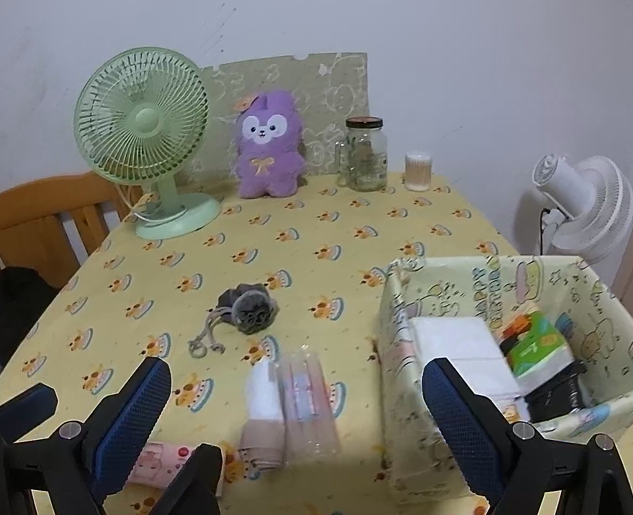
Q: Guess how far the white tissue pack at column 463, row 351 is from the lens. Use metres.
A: Approximately 0.205 m.
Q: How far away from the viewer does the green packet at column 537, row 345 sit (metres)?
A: Around 0.201 m.
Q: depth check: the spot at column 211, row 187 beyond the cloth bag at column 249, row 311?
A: Yes.
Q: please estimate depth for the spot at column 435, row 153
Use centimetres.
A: Depth: 71.3 cm.
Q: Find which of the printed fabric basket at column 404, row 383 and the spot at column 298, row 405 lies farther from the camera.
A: Looks like the spot at column 298, row 405.
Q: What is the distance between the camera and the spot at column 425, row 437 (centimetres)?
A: Estimated at 12.3 cm.
